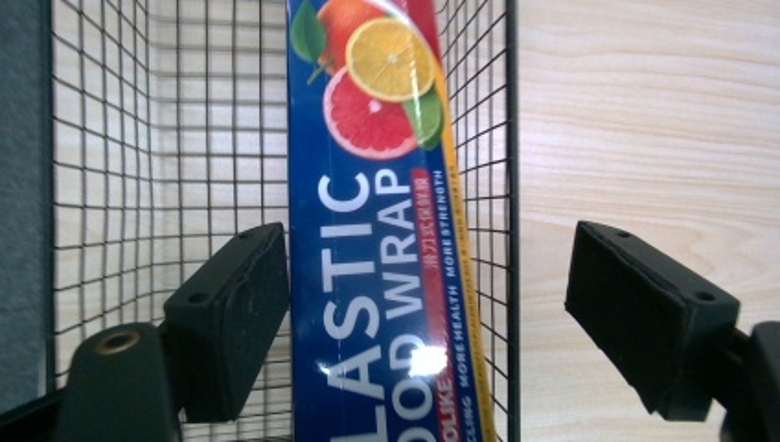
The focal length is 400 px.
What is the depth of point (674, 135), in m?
0.244
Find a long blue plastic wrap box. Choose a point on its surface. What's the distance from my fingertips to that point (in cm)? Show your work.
Where the fingertips would meet: at (424, 247), depth ≈ 11.4 cm
Long blue plastic wrap box: at (387, 229), depth ≈ 10.8 cm
Ahead = object depth − fingertip depth = 10.8 − 11.4 = -0.6 cm
Right of the fingertips ≈ -1.0 cm
Down from the fingertips ≈ -0.5 cm
Straight-line distance = √(ahead² + right² + down²) = √((-0.6)² + (-1.0)² + (-0.5)²) = 1.3 cm
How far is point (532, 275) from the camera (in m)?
0.227
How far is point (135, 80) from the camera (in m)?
0.173
